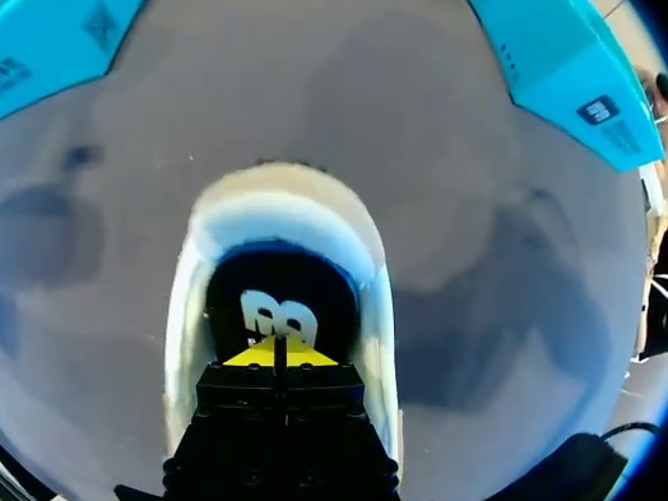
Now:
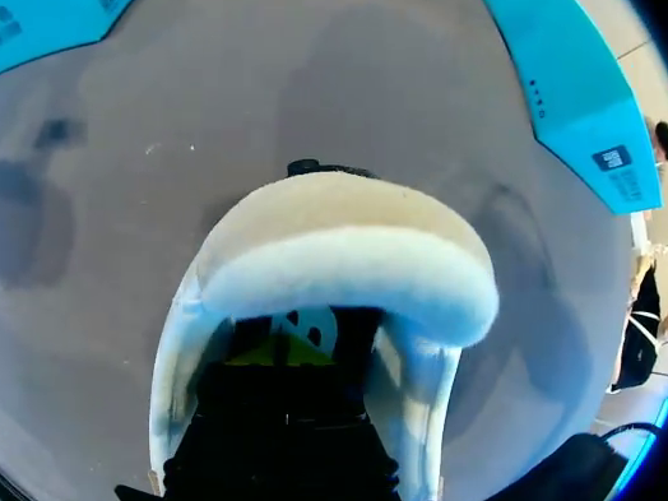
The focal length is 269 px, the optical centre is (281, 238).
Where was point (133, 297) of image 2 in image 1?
[155, 282]
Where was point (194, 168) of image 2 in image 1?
[196, 174]
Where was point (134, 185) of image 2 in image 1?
[150, 192]
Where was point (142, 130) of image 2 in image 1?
[151, 148]
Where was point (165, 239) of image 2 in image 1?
[178, 232]
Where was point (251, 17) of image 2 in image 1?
[230, 38]
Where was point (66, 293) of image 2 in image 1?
[100, 287]
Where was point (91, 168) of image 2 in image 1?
[113, 183]
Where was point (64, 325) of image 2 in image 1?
[99, 315]
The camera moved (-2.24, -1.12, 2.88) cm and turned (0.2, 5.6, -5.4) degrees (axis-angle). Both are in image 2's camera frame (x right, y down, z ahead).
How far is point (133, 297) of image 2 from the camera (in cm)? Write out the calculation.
In image 1: (155, 282)
Lens distortion: too large to triangulate
Depth by eye ≈ 13.3 cm
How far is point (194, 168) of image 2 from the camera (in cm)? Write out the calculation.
In image 1: (196, 174)
Lens distortion: small
Corrected for the turn = (196, 174) rotated by (-0.2, -5.6, 5.4) degrees = (173, 163)
Disparity in x = 173 − 194 = -21 px
Pixels from centre = 173 − 281 = -108 px
Depth = (focal length × move right − pixels from centre × move ahead) ÷ disparity = (269 × (-2.24) − (-108) × 2.88) ÷ (-21) = (-602.56 − (-311.04)) ÷ (-21) = -291.52 ÷ (-21) = 13.9 cm
